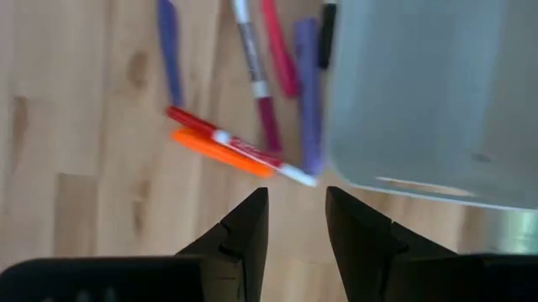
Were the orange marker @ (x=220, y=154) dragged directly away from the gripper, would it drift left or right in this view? left
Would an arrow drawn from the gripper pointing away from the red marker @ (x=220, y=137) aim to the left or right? right
